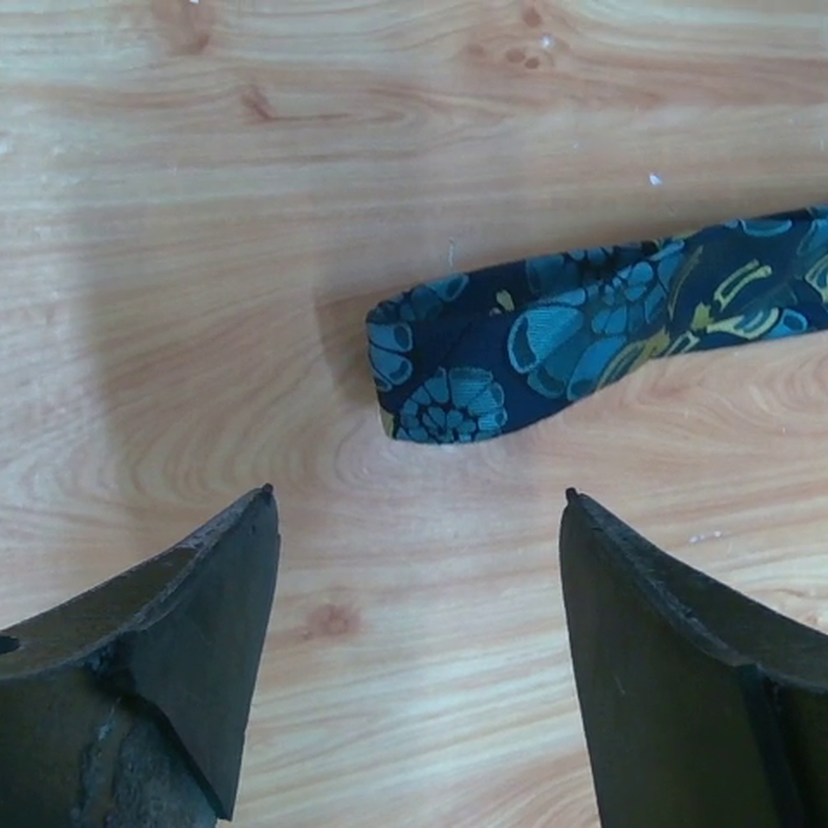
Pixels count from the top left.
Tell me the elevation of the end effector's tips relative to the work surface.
Around 2.5 inches.
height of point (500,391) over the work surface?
Around 1.6 inches.
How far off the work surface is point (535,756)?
Around 0.0 inches.
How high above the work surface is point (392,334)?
Around 1.2 inches.
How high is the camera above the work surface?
Around 7.8 inches.
